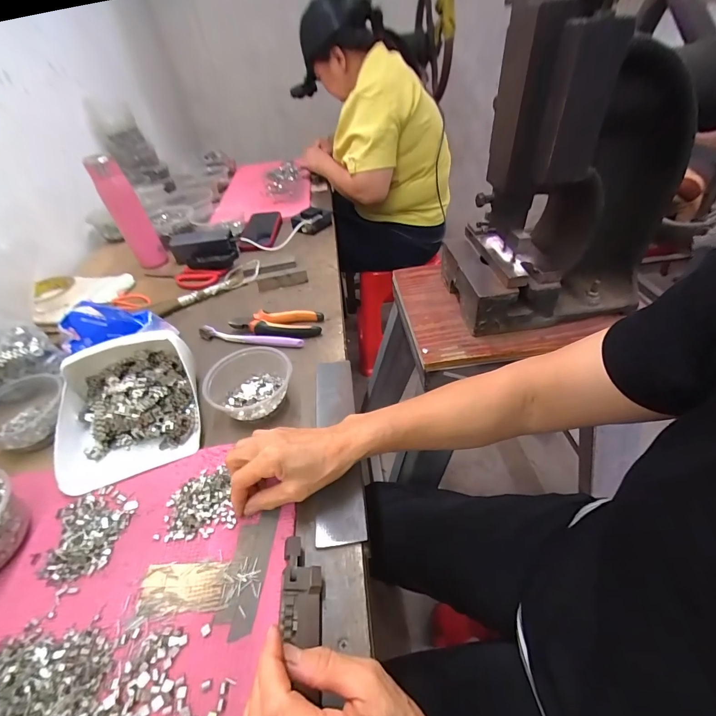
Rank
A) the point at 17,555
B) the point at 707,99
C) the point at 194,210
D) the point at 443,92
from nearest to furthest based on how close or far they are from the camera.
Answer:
the point at 17,555 → the point at 707,99 → the point at 194,210 → the point at 443,92

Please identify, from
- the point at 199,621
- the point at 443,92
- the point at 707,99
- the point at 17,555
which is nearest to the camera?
the point at 199,621

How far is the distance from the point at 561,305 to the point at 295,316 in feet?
1.417

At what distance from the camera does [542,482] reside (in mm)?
989

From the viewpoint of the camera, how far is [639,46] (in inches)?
14.72

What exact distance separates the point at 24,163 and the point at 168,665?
946 mm

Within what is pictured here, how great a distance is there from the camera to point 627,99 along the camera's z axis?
41.1 centimetres

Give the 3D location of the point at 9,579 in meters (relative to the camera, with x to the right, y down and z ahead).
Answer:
(-0.321, 0.204, 0.329)

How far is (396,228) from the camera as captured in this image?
1111 mm

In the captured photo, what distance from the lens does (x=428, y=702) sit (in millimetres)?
440

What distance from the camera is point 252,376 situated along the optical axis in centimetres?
48.3

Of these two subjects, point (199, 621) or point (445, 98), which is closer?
point (199, 621)

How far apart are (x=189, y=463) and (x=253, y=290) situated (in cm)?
37.0

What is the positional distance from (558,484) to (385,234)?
0.895 metres

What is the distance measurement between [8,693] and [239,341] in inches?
16.39

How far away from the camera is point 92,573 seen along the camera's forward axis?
324 millimetres

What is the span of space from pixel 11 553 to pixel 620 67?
0.794 m

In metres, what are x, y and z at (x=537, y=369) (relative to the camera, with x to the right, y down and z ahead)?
(0.183, 0.012, 0.355)

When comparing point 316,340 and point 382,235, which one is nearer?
point 316,340

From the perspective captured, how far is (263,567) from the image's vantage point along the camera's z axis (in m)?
0.316

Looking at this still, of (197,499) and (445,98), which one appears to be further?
(445,98)

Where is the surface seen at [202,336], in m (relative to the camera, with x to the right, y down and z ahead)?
(-0.257, -0.036, 0.585)

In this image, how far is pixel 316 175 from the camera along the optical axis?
3.691ft
